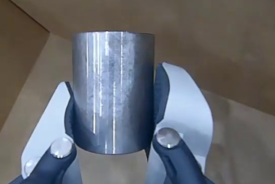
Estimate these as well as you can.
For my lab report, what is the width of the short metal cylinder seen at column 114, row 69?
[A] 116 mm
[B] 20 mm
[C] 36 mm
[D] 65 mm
[C] 36 mm
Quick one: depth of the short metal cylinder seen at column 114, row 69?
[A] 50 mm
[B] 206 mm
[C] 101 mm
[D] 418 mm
[C] 101 mm
